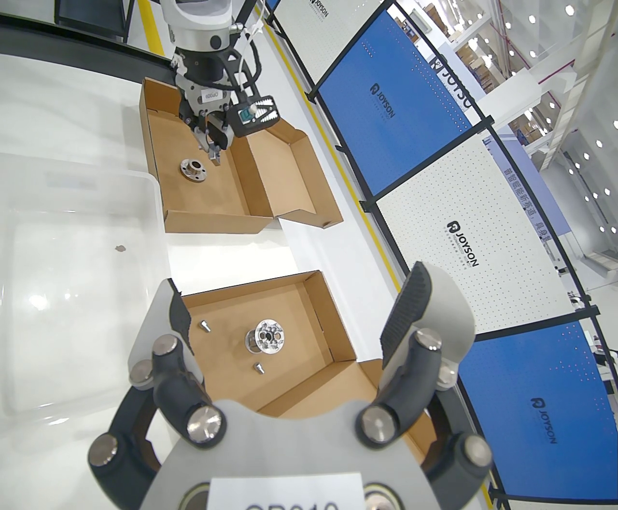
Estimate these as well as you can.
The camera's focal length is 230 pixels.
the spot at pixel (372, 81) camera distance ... 204.7 centimetres.
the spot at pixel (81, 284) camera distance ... 30.2 centimetres.
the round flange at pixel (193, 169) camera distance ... 47.3 centimetres.
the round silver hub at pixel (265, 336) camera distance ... 38.6 centimetres.
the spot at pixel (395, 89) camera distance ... 194.1 centimetres.
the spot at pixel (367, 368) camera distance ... 45.7 centimetres.
